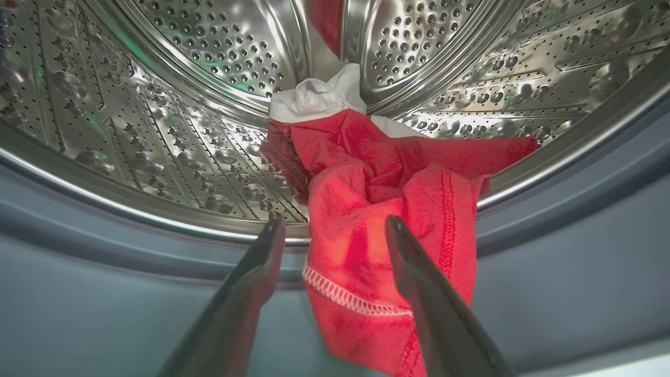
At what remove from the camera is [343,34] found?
296 millimetres

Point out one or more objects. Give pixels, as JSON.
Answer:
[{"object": "red clothes", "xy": [366, 156]}]

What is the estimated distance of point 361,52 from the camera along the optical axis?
309mm

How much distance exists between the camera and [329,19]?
0.286 m
